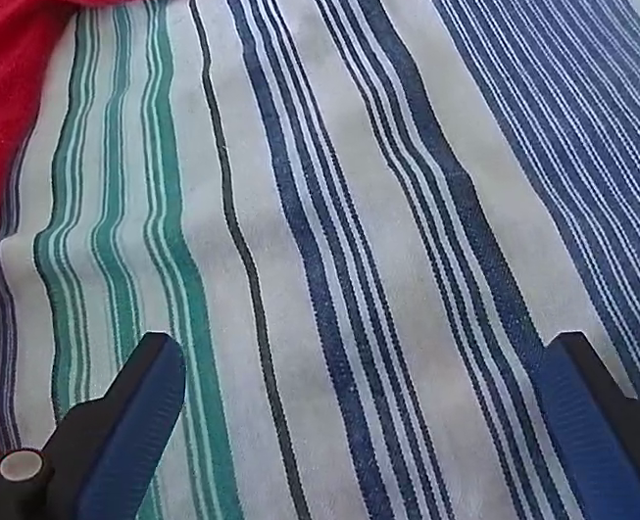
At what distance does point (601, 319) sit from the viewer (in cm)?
11.9

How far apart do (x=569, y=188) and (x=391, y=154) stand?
4.5cm

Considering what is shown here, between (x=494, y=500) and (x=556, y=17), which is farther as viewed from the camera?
(x=556, y=17)

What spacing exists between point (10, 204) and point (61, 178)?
0.070ft

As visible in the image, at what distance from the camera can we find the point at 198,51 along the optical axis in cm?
19.1

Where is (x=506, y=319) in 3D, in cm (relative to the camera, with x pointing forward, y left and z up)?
(12.7, -4.0, -1.4)

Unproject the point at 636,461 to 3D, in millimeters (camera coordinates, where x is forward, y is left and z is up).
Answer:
(74, -44, -30)

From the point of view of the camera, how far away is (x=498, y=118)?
0.481 feet

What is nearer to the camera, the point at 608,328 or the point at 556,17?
the point at 608,328

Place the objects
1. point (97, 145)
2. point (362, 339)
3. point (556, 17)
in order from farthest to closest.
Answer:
point (97, 145), point (556, 17), point (362, 339)

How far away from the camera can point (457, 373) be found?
12.5 centimetres

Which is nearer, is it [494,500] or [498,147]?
[494,500]

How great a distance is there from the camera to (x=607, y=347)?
0.382ft

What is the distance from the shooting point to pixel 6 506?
68mm

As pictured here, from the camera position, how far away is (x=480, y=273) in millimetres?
132

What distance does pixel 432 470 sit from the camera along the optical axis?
11.7 centimetres

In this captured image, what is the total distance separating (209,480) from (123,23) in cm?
17.8

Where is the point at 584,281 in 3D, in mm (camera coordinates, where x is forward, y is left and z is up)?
(124, -58, -6)

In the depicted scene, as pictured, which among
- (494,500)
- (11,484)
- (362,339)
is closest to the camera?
(11,484)

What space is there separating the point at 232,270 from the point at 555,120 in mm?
89

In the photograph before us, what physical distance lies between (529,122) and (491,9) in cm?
4.3

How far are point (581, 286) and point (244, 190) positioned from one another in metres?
0.087

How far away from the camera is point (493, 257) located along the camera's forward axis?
0.437ft
